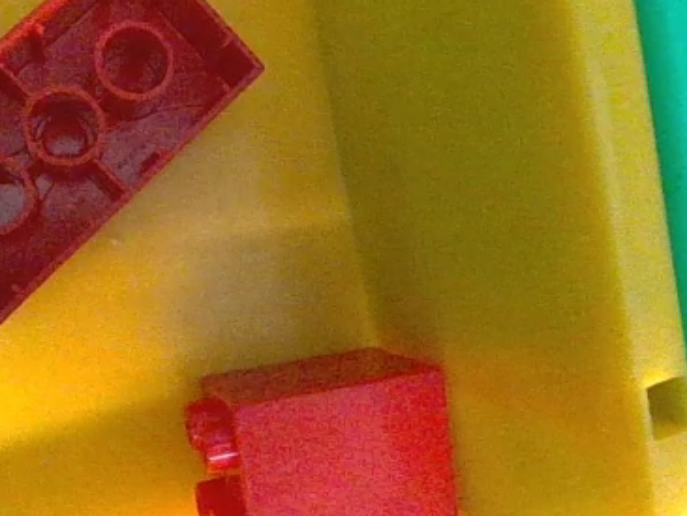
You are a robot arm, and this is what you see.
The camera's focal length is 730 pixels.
[request] how far is it the spot at pixel 534,293 to the small red brick at pixel 336,464
(Unit: m)
[reply] Roughly 0.045 m
[request] Camera distance of the small red brick at pixel 336,464 in m?
[reply] Roughly 0.122 m
[request] Between the yellow bin at pixel 485,124 and the spot at pixel 38,269, how far is it in m?
[reply] Roughly 0.073 m
[request] If I drew a straight line from the spot at pixel 329,36 to the spot at pixel 652,47, how long would it be in m?
[reply] Roughly 0.073 m
[request] Compute the norm of the vector from the spot at pixel 288,111 to the spot at pixel 577,34. (Unit: m)
[reply] Roughly 0.073 m
[request] Does the spot at pixel 329,36 fall at a range of less than 0.3 m from the camera? Write 1 for yes and 0 for no.
[reply] 1
